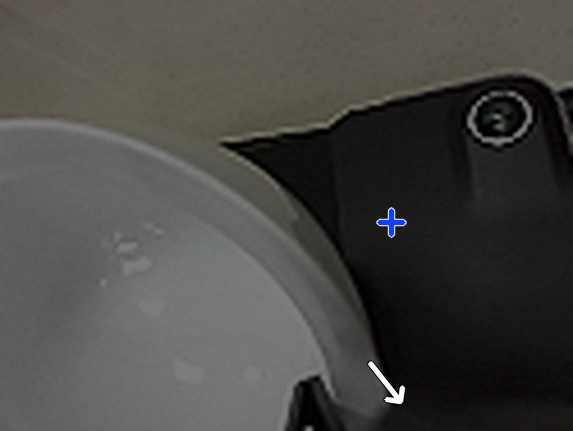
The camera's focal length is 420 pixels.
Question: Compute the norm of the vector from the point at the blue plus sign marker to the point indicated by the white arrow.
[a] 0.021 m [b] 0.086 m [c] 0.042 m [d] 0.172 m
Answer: [d] 0.172 m

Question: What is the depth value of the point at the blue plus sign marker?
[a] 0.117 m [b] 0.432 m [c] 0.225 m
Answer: [b] 0.432 m

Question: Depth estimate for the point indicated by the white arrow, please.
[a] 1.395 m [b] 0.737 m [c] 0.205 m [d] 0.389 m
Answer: [d] 0.389 m

